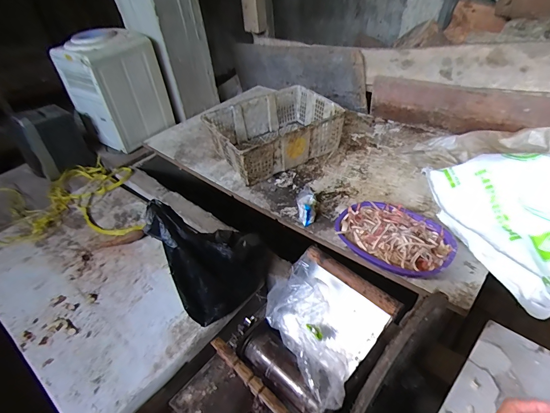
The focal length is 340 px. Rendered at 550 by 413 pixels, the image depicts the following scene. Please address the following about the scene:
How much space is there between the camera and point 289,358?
520 millimetres

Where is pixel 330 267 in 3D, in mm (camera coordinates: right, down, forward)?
(89, 96, 541)

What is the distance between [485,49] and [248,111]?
35.04 inches

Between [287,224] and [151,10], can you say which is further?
[151,10]

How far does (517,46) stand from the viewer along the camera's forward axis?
3.751 feet

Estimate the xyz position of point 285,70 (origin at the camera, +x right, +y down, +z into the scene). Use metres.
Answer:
(0.052, -0.710, 1.777)

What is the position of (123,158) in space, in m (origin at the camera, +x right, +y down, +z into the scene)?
(-0.686, -0.219, 1.550)

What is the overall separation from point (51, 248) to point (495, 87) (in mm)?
1659

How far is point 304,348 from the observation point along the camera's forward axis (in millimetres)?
530

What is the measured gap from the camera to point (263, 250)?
0.953m

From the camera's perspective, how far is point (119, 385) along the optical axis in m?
0.775

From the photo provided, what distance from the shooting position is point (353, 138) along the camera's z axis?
143.6 centimetres

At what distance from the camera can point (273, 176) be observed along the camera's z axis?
128.5cm

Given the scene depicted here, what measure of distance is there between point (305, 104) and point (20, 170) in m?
1.294

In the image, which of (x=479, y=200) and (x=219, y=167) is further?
(x=219, y=167)

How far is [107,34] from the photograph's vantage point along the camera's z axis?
138.3 cm

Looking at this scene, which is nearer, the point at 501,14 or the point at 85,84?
the point at 85,84

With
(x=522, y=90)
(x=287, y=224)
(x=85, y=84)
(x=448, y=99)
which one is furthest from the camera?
(x=85, y=84)

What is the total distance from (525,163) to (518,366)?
57.6cm

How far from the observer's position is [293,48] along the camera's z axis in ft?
5.409

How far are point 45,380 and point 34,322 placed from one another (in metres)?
0.176

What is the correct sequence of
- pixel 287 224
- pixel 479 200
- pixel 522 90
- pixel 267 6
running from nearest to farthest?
pixel 479 200 → pixel 287 224 → pixel 522 90 → pixel 267 6

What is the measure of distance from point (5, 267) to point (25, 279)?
11.8 centimetres
